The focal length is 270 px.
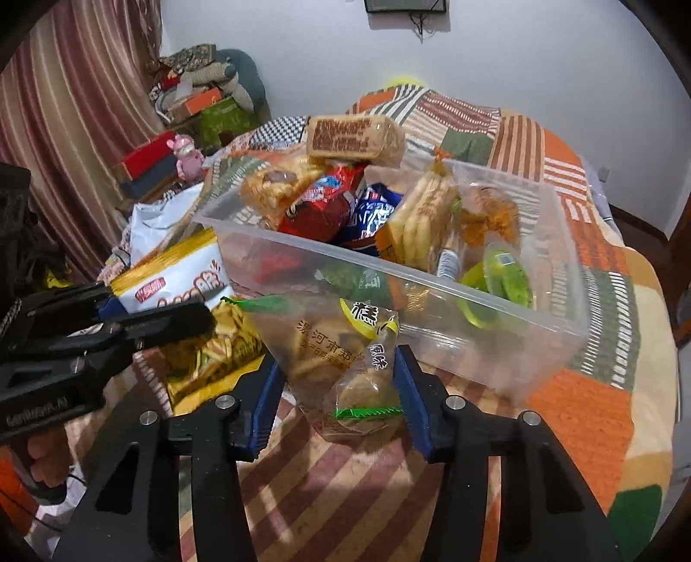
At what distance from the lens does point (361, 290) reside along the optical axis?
133 mm

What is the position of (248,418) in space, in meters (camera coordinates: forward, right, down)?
(0.071, -0.027, 0.040)

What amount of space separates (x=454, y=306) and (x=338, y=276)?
5.8 centimetres

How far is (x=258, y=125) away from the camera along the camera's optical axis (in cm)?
146.2

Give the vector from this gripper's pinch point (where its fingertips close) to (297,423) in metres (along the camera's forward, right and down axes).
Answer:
(0.006, -0.024, 0.040)

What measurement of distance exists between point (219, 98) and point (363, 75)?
0.844 metres

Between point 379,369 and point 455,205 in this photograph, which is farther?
point 455,205

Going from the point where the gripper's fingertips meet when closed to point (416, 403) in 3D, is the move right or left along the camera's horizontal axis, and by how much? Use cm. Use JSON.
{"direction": "right", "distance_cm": 2.5}

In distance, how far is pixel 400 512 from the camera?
0.091 meters

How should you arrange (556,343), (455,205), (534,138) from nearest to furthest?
1. (556,343)
2. (455,205)
3. (534,138)

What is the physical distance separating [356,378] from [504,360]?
0.076 m

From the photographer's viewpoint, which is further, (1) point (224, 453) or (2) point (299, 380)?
(2) point (299, 380)

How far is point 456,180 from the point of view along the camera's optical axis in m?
0.175

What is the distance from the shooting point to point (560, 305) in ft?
0.496

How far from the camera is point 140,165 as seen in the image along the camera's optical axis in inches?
30.14

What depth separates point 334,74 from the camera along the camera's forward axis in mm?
1157

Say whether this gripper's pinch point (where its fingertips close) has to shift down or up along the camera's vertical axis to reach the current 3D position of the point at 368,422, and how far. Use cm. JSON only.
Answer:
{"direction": "down", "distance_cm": 2.3}

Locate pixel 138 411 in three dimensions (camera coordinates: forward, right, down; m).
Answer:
(0.139, -0.145, 0.091)

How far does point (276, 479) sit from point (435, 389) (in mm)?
94

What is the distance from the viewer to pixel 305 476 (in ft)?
0.362

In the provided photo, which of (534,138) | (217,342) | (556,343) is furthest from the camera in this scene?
(534,138)

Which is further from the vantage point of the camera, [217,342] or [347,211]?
[347,211]

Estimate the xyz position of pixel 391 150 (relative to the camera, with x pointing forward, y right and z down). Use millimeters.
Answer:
(184, 41, -105)

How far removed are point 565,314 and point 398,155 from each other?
180 millimetres

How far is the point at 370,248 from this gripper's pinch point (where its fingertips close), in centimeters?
7.7

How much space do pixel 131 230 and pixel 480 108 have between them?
1019 millimetres

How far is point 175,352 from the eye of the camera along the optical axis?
11.4 cm
